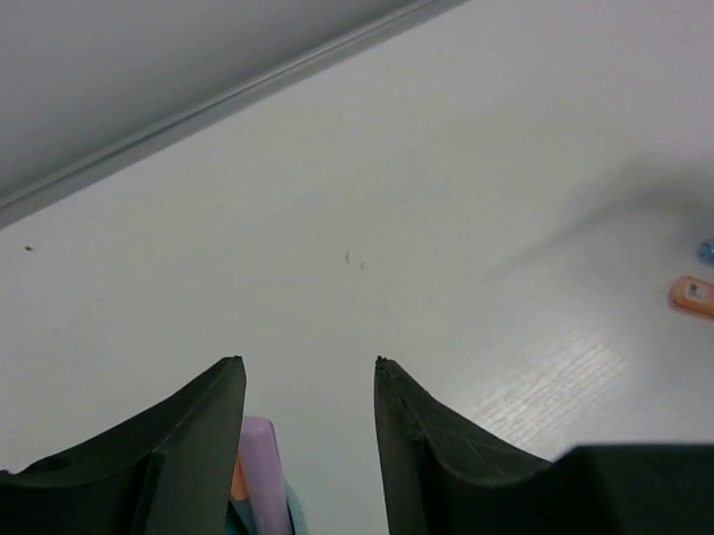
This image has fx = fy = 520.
In this image, the orange highlighter at (698, 297) sits on the gripper's right.
The fingertips would draw even with the orange highlighter at (698, 297) after a forward move of 7 inches.
